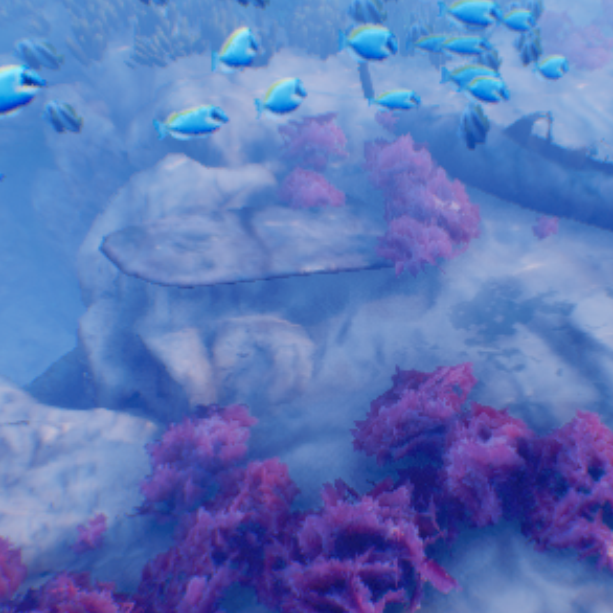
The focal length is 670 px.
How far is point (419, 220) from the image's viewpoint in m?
9.82

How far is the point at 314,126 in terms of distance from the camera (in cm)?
1210

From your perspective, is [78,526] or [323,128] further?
[323,128]

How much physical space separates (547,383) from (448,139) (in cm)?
612

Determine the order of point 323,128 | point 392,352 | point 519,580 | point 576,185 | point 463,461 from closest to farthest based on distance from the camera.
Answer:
point 519,580
point 463,461
point 392,352
point 576,185
point 323,128

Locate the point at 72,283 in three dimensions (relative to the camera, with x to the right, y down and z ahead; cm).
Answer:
(-518, -47, 1620)

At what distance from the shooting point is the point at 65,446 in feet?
28.2

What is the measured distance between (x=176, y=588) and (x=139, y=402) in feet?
13.5

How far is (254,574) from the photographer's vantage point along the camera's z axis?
6029mm

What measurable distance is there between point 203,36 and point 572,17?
909cm

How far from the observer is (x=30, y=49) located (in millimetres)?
11059

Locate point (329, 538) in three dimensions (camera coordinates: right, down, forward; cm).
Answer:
(23, 203, 576)

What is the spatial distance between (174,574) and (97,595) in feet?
2.11

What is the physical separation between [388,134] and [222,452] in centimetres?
746

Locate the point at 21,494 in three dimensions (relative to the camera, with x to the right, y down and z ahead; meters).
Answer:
(-3.14, 2.15, 7.98)

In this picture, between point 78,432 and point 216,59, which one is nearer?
point 216,59

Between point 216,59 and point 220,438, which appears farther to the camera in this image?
point 220,438

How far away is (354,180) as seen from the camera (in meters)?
11.7

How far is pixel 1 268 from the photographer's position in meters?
16.4

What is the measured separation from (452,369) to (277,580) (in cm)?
288

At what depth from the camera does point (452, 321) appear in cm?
853

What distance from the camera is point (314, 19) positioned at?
15009 millimetres

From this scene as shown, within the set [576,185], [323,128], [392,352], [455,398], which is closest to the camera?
[455,398]
